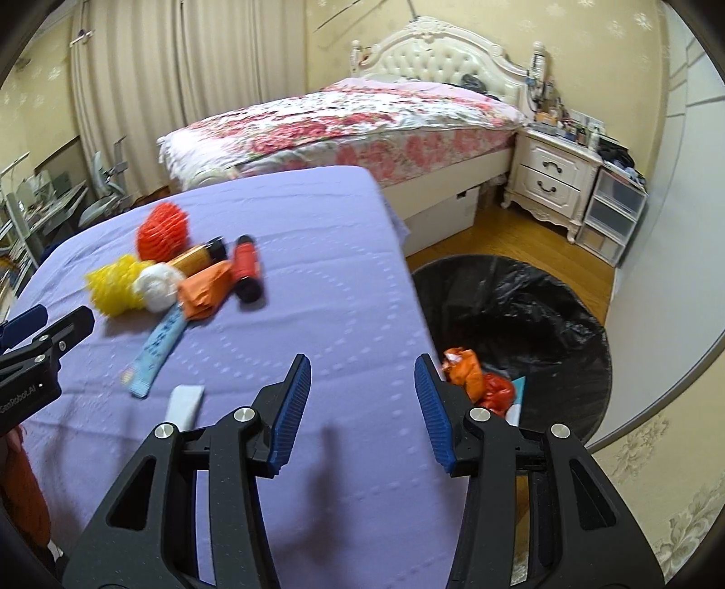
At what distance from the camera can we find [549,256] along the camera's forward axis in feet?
4.111

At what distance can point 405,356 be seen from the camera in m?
0.161

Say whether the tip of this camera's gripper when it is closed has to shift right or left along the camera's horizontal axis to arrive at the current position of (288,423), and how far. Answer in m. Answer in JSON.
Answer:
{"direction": "left", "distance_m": 0.025}

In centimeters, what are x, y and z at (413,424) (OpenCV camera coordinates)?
(2.6, 6.8, 13.1)

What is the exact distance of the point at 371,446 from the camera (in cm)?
12.4

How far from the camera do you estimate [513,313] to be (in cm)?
32.3

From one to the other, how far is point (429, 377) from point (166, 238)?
0.894 feet

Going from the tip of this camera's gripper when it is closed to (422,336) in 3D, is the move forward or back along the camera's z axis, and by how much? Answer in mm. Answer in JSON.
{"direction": "forward", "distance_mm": 42}

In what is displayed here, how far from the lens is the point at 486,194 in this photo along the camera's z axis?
1.488 meters

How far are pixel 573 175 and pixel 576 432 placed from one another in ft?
5.122

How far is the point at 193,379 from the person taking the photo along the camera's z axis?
5.92 inches

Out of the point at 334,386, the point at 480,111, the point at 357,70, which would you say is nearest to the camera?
the point at 334,386

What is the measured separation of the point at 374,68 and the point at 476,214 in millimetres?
1844

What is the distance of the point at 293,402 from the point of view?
88 millimetres

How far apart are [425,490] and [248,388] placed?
11.3cm

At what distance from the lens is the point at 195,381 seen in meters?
0.150

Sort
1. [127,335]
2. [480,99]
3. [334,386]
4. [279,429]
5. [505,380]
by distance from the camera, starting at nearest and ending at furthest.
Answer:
1. [279,429]
2. [334,386]
3. [127,335]
4. [505,380]
5. [480,99]

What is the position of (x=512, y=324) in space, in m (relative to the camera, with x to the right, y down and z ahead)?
(0.195, 0.042, 0.328)

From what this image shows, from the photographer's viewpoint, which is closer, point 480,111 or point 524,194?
point 480,111

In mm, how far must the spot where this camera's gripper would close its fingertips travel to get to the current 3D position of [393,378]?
29

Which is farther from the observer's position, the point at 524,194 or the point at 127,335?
the point at 524,194

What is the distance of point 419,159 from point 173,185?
84.7cm

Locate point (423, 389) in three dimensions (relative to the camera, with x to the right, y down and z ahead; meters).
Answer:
(0.024, 0.039, 0.106)

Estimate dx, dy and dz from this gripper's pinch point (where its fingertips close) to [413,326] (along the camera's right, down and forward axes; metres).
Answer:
(0.031, -0.015, 0.048)

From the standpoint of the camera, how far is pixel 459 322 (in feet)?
1.166

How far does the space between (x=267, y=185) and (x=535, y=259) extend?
134.3 centimetres

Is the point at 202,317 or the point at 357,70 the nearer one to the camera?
the point at 202,317
